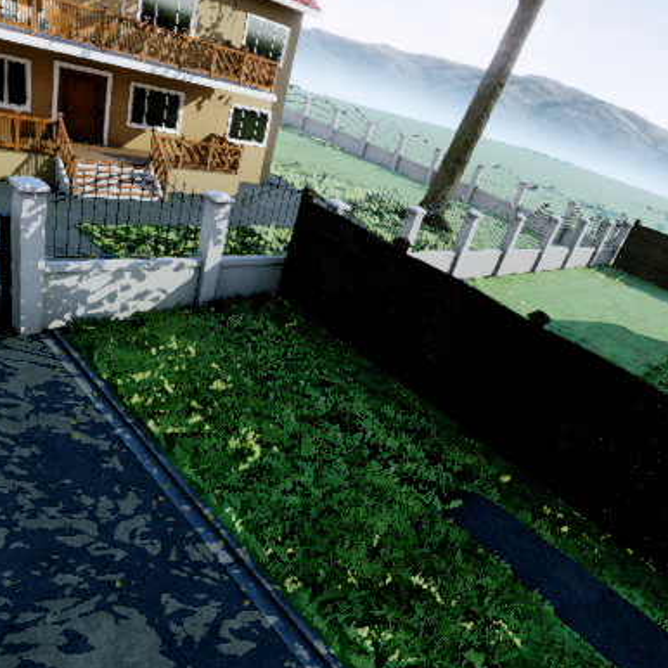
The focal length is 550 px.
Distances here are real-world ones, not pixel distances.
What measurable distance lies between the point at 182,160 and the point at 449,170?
1194 centimetres

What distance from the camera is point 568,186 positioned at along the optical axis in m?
74.5

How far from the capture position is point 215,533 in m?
6.66

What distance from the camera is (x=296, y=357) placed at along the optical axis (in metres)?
10.8

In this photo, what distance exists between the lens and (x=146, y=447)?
25.3ft

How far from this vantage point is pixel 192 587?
590 centimetres

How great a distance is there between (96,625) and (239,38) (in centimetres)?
2035

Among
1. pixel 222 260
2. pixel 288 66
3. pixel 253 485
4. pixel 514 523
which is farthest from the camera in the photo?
pixel 288 66

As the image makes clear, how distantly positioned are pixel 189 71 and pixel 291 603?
16.3 m

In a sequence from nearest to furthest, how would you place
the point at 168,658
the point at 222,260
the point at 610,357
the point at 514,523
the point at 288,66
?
the point at 168,658, the point at 514,523, the point at 222,260, the point at 610,357, the point at 288,66

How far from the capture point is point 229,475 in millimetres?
7462

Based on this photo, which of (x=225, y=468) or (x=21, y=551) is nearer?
(x=21, y=551)

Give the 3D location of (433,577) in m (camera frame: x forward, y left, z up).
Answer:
(6.90, -1.28, -3.13)

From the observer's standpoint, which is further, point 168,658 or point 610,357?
point 610,357

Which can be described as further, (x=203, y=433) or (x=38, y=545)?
(x=203, y=433)

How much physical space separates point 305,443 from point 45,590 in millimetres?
4021

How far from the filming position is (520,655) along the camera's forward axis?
6104mm

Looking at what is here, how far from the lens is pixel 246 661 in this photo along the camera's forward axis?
209 inches

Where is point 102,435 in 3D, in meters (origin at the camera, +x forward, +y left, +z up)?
(7.67, 3.21, -1.43)

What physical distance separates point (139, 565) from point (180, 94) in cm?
1807

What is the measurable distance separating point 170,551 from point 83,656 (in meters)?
1.45

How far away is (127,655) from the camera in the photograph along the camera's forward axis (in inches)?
199

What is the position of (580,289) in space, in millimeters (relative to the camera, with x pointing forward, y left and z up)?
(22652, -10084, 1728)
